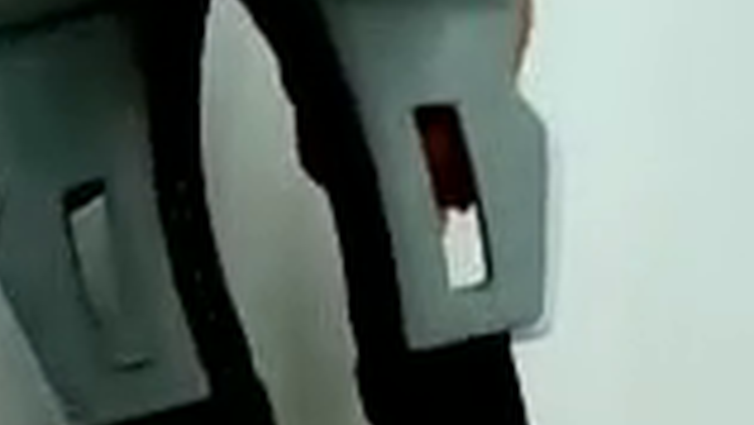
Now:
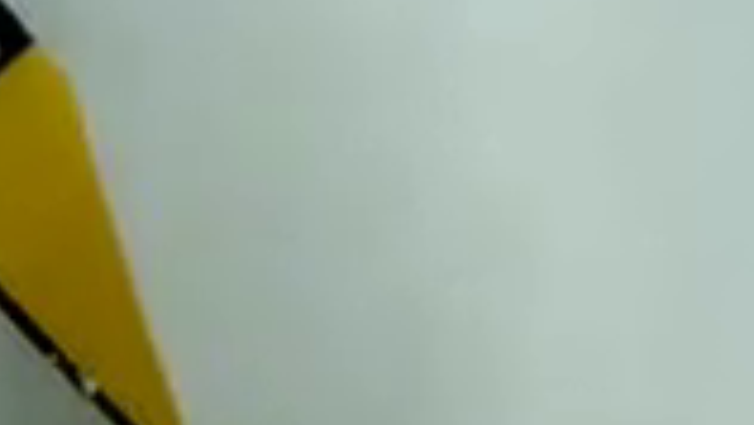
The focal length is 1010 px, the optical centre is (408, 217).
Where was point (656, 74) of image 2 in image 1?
out of view
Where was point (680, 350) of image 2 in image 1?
out of view
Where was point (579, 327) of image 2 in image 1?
out of view
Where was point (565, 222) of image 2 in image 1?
out of view
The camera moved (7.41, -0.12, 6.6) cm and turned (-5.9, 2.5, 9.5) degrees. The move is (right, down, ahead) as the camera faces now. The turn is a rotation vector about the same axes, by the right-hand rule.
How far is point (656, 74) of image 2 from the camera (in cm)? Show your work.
In image 1: out of view, so can't triangulate
Depth by eye ≈ 19.5 cm
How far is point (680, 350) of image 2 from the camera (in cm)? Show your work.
In image 1: out of view, so can't triangulate
Depth by eye ≈ 17.2 cm
